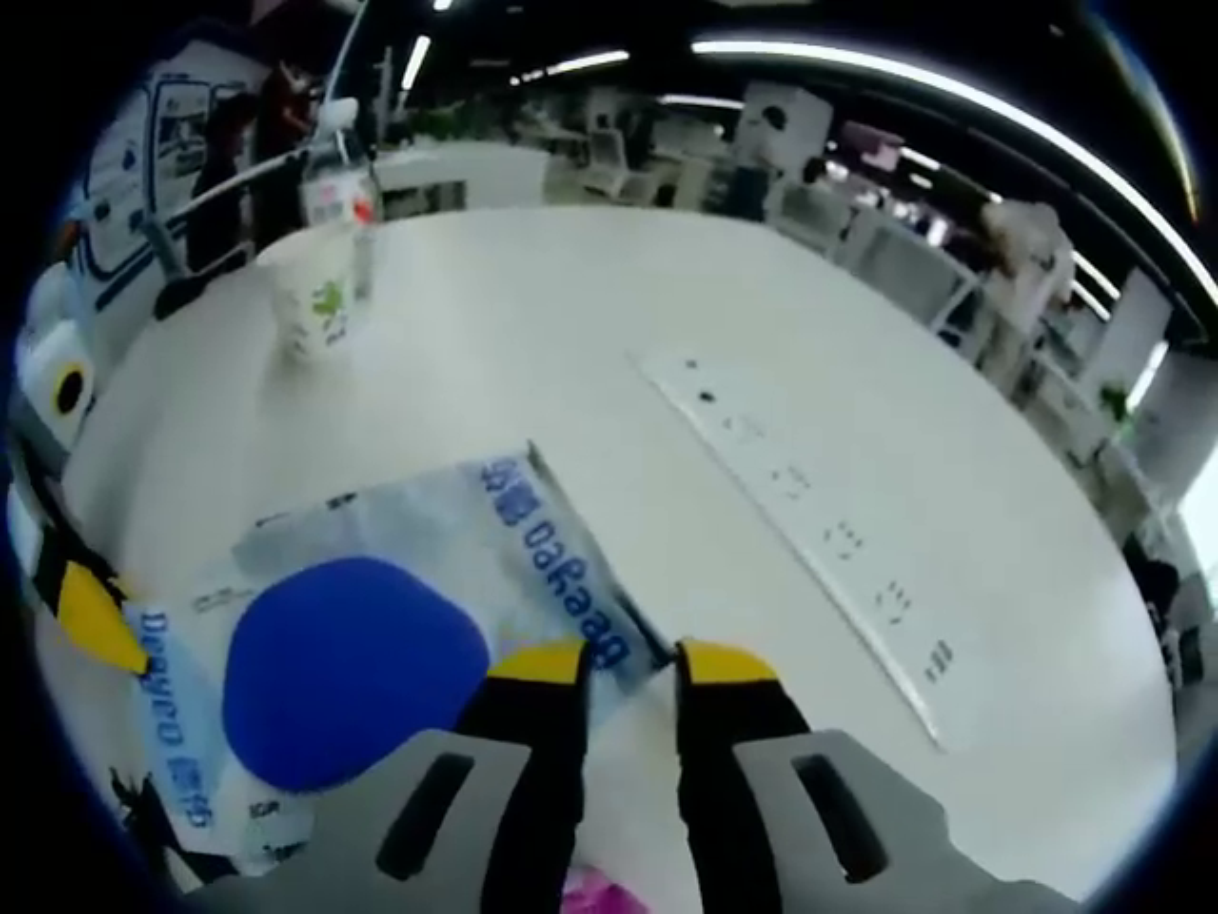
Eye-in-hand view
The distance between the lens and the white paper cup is 15.6 centimeters.
